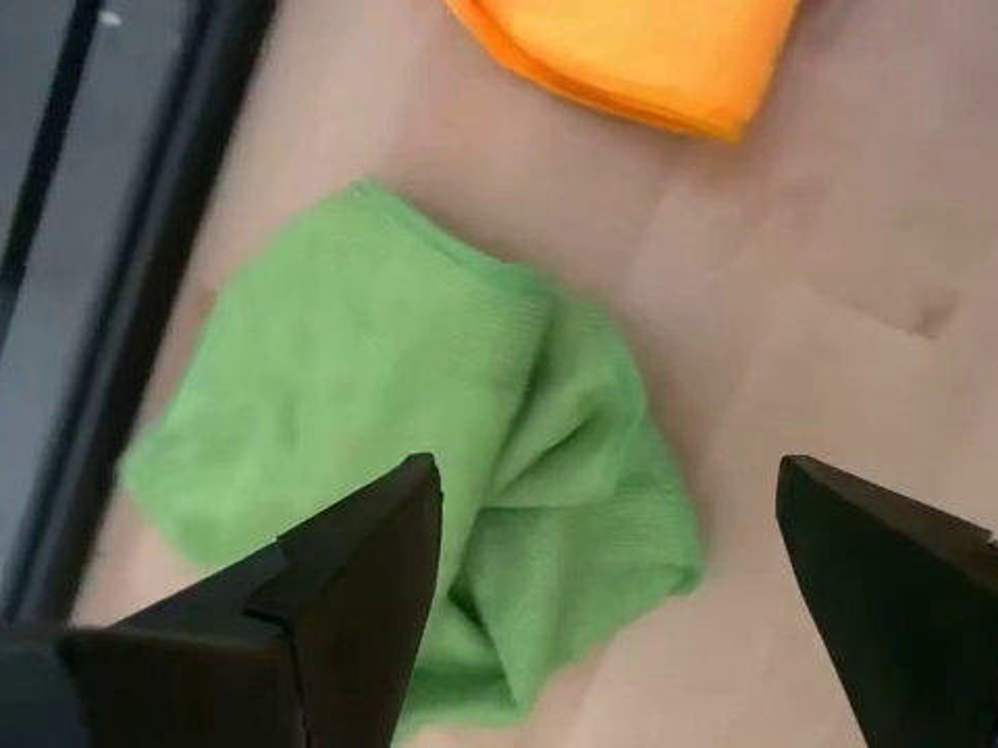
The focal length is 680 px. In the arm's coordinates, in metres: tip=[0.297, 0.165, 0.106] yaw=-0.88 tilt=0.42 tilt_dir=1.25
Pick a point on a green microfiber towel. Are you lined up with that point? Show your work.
Green microfiber towel: pixel (396, 345)
Spot straight below the gripper: (660, 447)
Offset right in the picture ≈ -0.066 m
Offset up in the picture ≈ 0.029 m
Picture right, in the arm's axes = (cos(yaw), sin(yaw)) = (cos(-0.88), sin(-0.88)) = (0.637, -0.771)
Picture up, in the arm's axes = (-sin(yaw), cos(yaw)) = (0.771, 0.637)
Move = offset right * picture right + offset up * picture up = -0.066 * (0.637, -0.771) + 0.029 * (0.771, 0.637) = (-0.020, 0.069) m
Goal = tip + move = (0.297, 0.165) + (-0.020, 0.069) = (0.277, 0.234) m
Length of the move = sqrt((-0.020)^2 + 0.069^2) = 0.072 m
Lined up (within 0.02 m)? 0.072 >= 0.02, so no
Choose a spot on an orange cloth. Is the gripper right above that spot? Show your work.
Orange cloth: pixel (664, 61)
Spot straight below the gripper: (660, 447)
Offset right in the picture ≈ 0.002 m
Offset up in the picture ≈ 0.103 m
Picture right, in the arm's axes = (cos(yaw), sin(yaw)) = (cos(-0.88), sin(-0.88)) = (0.637, -0.771)
Picture up, in the arm's axes = (-sin(yaw), cos(yaw)) = (0.771, 0.637)
Move = offset right * picture right + offset up * picture up = 0.002 * (0.637, -0.771) + 0.103 * (0.771, 0.637) = (0.081, 0.064) m
Goal = tip + move = (0.297, 0.165) + (0.081, 0.064) = (0.378, 0.229) m
Length of the move = sqrt(0.081^2 + 0.064^2) = 0.103 m
Lined up (within 0.02 m)? 0.103 >= 0.02, so no
